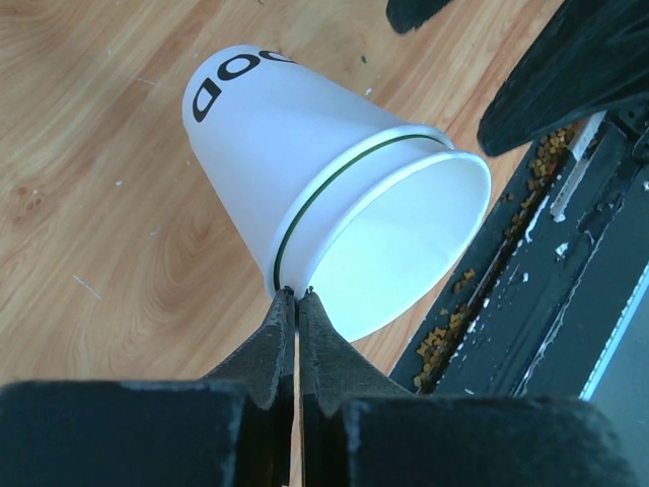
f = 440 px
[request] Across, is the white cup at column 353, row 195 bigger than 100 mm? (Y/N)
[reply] N
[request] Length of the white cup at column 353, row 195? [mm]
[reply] Approx. 137 mm
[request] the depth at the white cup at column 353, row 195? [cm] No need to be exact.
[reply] Approx. 13 cm
